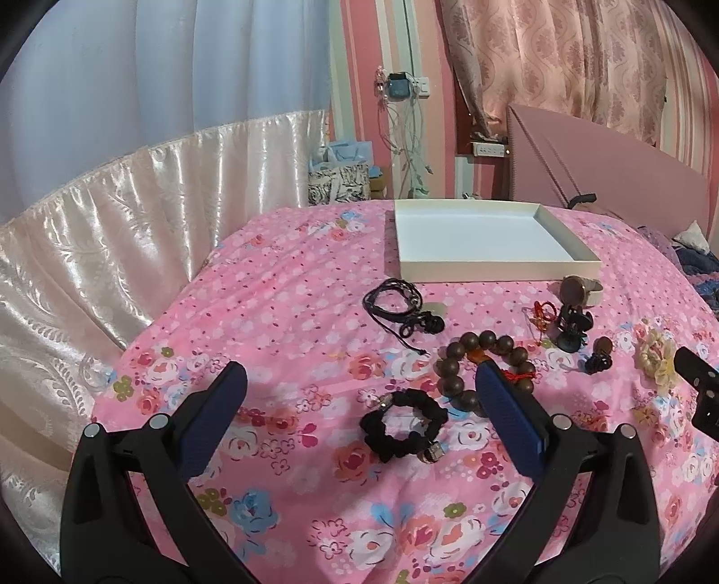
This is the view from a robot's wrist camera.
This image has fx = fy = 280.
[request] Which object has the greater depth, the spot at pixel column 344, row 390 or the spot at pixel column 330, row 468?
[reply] The spot at pixel column 344, row 390.
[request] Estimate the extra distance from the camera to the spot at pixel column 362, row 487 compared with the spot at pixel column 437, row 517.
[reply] 2.7 cm.
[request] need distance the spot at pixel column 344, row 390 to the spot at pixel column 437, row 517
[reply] 14.0 cm.
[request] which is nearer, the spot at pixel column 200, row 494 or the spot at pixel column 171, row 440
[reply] The spot at pixel column 171, row 440.
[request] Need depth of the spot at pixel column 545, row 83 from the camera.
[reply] 78.2 cm.
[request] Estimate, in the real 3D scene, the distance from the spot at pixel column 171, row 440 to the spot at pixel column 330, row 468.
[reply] 16.0 cm.
